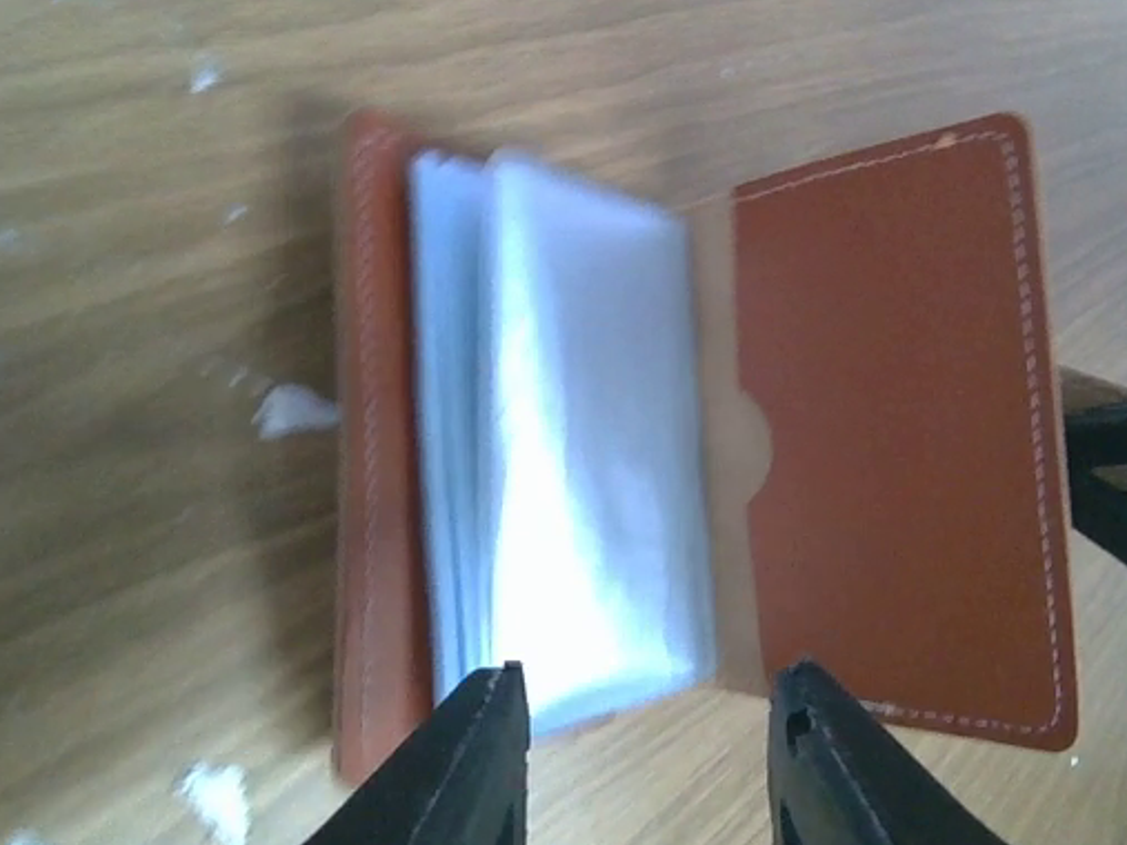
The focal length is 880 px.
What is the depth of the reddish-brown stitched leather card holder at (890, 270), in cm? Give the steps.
Physical span ≈ 9.8 cm
Edges: (886, 144), (919, 726)
Span in pixels = √((919 - 886)² + (726 - 144)²) = 583 px
Distance = focal length × physical span / span in pixels = 880 × 9.8 / 583 = 14.8 cm
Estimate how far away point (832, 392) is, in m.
0.157
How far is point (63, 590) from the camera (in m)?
0.117
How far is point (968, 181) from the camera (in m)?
0.142
